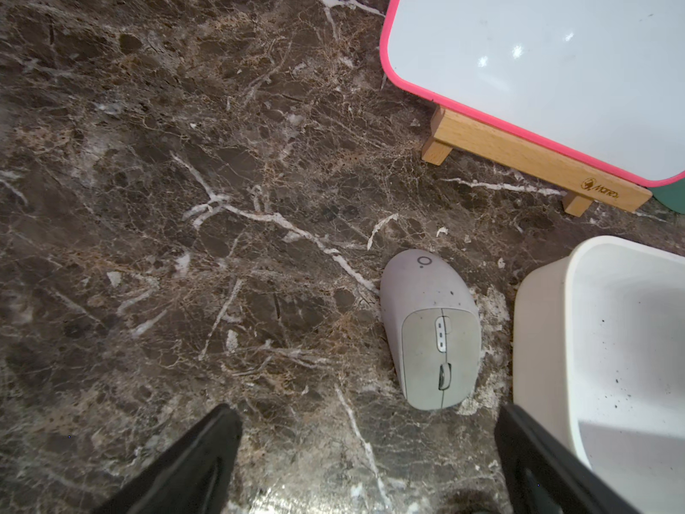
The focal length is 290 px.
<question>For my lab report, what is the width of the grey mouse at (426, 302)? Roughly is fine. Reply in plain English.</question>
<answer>From the image, the width of the grey mouse at (426, 302) is estimated at 0.06 m.</answer>
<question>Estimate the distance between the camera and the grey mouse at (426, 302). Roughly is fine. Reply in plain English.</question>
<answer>Measured from the camera, the grey mouse at (426, 302) is 0.19 m away.</answer>
